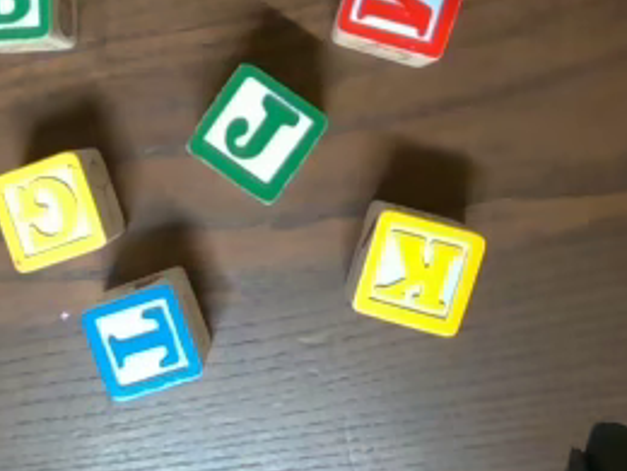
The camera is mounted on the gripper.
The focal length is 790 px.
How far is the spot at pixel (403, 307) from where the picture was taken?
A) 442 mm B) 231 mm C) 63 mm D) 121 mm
B
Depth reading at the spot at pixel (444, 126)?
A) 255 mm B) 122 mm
A
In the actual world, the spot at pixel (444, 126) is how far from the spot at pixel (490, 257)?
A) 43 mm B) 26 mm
A
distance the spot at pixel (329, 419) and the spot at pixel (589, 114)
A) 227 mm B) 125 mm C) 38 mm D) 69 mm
B
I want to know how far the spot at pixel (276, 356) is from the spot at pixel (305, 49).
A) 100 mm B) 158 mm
A
